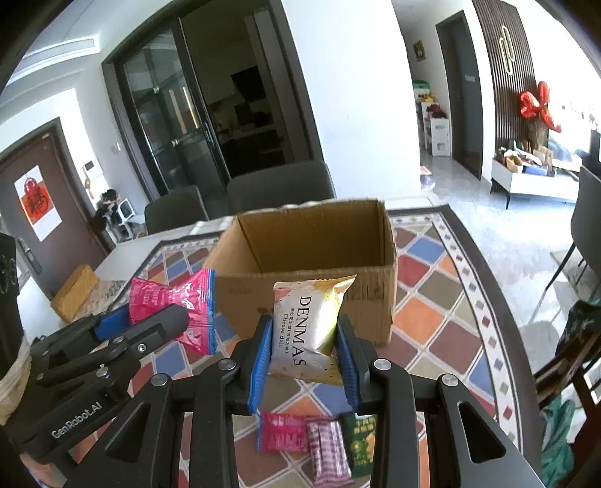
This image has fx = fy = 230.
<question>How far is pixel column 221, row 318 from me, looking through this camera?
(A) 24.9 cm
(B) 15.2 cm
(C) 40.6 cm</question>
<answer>(C)</answer>
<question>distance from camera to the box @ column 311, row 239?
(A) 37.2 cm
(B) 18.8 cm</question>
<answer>(A)</answer>
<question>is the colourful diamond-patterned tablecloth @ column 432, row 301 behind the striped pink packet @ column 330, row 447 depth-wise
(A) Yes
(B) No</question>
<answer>(A)</answer>
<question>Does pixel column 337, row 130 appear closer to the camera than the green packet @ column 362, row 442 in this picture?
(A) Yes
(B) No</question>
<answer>(B)</answer>
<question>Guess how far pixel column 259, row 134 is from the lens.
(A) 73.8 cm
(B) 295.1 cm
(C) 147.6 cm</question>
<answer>(B)</answer>
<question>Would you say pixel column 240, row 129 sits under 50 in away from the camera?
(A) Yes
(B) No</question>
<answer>(B)</answer>
